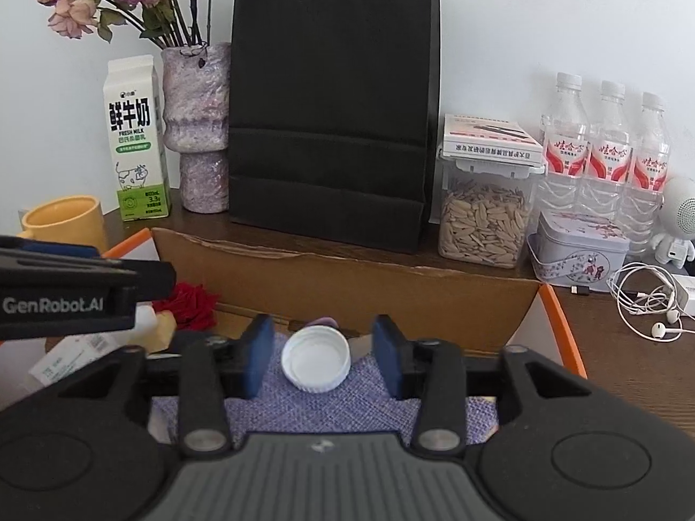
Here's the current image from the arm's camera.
**Question:** If you stretched a string from the black paper bag @ column 333, row 117 straight to the yellow mug @ column 60, row 228, how long would it be? Use a full sentence.
**Answer:** Going straight from the black paper bag @ column 333, row 117 to the yellow mug @ column 60, row 228 covers 31.6 centimetres.

**Question:** With the gripper opened to 7 centimetres, will the white cap @ column 315, row 356 fit between the fingers? Write 1 for yes and 0 for no.
**Answer:** 1

**Question:** Seen from the camera, which is farther off, the purple woven cloth or the yellow mug? Use a full sentence.
**Answer:** Between the purple woven cloth and the yellow mug, the object deeper in the scene is the yellow mug.

**Question:** Estimate the distance that separates the purple woven cloth @ column 360, row 404 and the white cap @ column 315, row 356. Use a full sentence.
**Answer:** Going straight from the purple woven cloth @ column 360, row 404 to the white cap @ column 315, row 356 covers 2.8 centimetres.

